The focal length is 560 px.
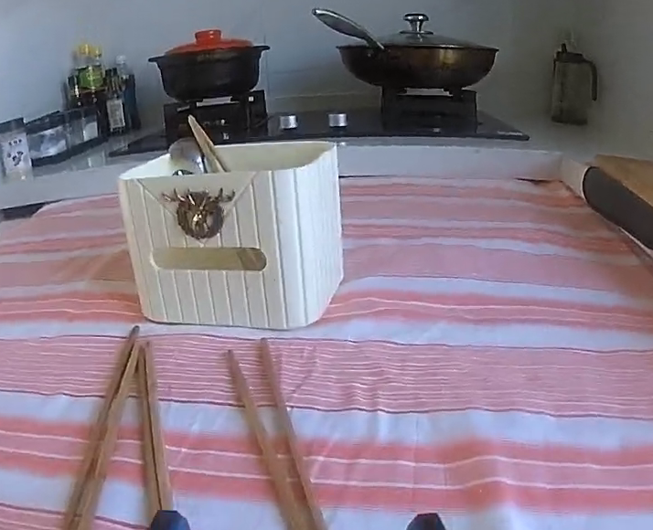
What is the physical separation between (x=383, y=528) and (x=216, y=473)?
0.317 ft

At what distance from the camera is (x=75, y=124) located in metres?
1.126

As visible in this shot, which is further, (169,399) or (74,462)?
(169,399)

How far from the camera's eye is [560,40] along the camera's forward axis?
1288mm

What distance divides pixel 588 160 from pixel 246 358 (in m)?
0.650

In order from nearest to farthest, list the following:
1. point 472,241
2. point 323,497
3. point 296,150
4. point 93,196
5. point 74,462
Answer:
point 323,497, point 74,462, point 296,150, point 472,241, point 93,196

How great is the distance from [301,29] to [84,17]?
58.7 cm

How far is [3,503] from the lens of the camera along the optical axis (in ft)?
0.842

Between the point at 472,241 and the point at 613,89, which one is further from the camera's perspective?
the point at 613,89

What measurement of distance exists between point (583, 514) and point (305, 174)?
283 mm

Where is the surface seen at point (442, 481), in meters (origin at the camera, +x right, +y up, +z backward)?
(0.061, -0.110, -0.271)

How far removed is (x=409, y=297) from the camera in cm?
46.9

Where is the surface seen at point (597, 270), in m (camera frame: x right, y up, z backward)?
(0.275, 0.005, -0.527)

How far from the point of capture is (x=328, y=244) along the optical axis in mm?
458

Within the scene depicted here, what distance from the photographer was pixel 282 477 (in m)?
0.274

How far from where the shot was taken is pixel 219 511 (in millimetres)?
257

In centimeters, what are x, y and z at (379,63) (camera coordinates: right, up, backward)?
(10.0, 38.3, -101.2)

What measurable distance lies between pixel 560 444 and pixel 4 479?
1.077 feet

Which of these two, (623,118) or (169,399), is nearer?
(169,399)

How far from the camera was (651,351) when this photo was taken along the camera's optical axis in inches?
14.87

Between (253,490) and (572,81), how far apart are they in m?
1.258

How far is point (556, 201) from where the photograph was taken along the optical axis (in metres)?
0.761

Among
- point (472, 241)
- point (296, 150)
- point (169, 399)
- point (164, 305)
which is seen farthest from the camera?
point (472, 241)
